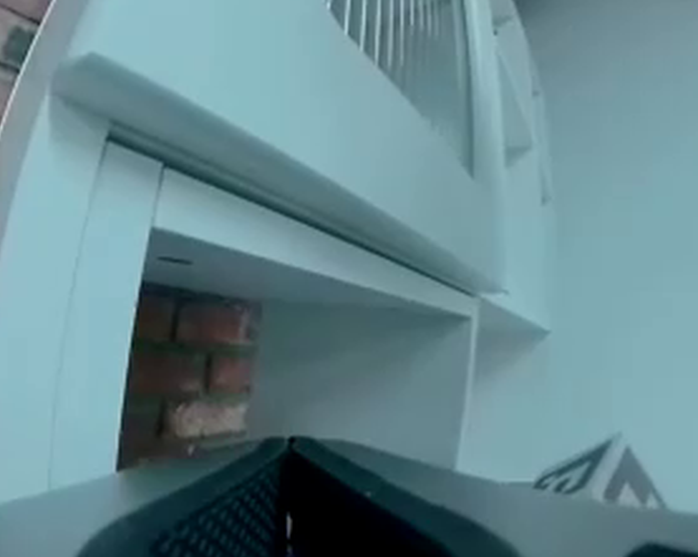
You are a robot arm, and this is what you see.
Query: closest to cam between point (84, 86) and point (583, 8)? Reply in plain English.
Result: That would be point (84, 86).
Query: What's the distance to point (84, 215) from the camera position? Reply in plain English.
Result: It's roughly 6.4 cm from the lens.
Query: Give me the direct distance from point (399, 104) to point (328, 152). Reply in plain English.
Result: That's roughly 5.8 cm.
